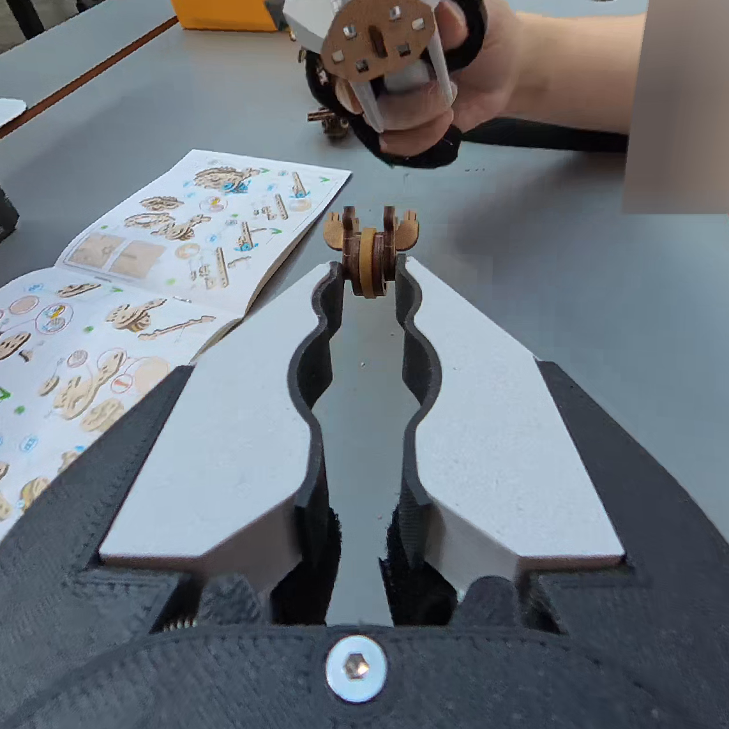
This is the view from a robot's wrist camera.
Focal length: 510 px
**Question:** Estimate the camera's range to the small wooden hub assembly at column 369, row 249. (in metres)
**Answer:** Somewhere near 0.139 metres.

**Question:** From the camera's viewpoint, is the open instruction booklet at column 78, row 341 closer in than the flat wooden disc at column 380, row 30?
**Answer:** No

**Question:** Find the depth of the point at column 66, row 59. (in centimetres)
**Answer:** 57.4 centimetres or so.

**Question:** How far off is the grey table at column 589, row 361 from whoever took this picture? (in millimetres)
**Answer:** Somewhere near 247 millimetres.

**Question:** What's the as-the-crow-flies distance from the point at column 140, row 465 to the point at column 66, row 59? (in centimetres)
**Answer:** It comes to 69.8 centimetres.

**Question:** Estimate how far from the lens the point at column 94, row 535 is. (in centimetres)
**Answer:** The camera is 7.0 centimetres from the point at column 94, row 535.

